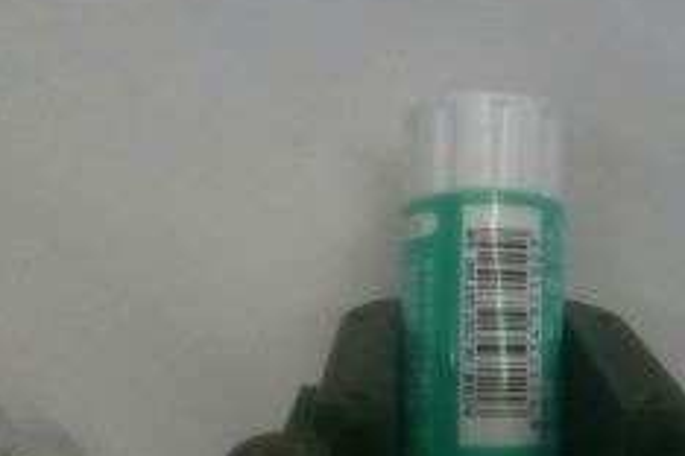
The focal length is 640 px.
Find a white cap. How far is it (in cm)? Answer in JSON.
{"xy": [478, 135], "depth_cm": 7.6}
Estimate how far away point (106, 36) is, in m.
0.122
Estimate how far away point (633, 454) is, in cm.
6.5
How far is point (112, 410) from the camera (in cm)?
11.5
